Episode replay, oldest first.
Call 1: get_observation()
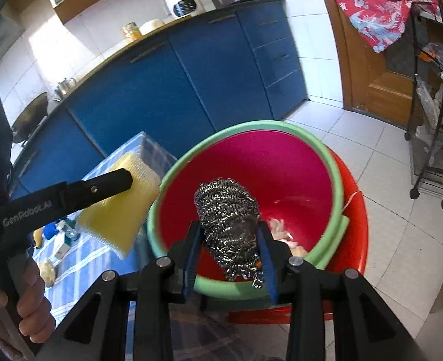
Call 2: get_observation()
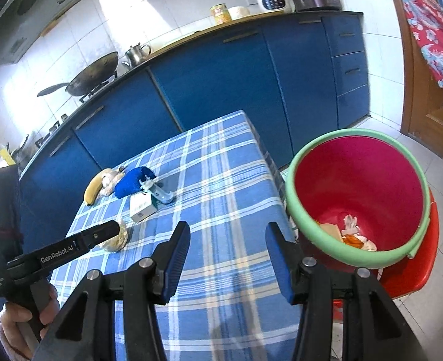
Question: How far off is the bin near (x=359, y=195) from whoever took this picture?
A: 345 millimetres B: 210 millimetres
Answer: A

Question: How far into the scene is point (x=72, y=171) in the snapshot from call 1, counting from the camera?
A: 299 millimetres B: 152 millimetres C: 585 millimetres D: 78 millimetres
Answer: C

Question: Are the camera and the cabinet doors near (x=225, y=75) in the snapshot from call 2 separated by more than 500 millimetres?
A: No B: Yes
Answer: B

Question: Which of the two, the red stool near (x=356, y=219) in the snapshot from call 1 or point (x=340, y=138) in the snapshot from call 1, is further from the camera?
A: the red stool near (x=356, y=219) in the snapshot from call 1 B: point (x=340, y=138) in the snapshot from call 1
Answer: B

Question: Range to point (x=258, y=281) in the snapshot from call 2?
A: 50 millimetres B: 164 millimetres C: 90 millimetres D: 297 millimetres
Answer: B

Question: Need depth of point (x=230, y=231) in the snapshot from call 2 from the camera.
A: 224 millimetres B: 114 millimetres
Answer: A

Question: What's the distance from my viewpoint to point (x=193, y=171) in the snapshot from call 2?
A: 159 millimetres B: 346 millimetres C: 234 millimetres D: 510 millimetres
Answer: B

